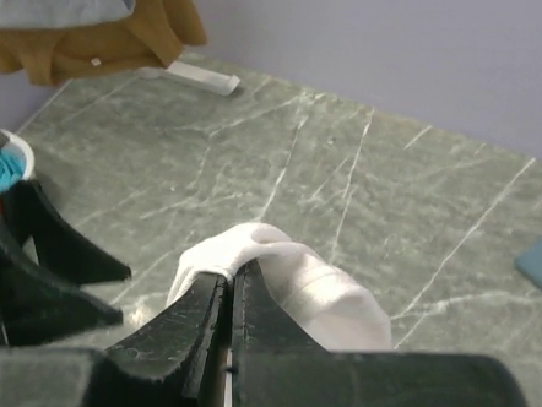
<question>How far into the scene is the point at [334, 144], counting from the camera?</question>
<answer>74.6 centimeters.</answer>
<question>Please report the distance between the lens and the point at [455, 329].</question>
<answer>57.7 centimeters.</answer>
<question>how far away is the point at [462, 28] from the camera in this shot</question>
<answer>60.6 centimeters.</answer>
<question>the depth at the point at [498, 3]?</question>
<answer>55.7 centimeters.</answer>
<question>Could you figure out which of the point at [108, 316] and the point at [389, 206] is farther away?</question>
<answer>The point at [389, 206].</answer>
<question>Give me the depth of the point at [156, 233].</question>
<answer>69.2 centimeters.</answer>
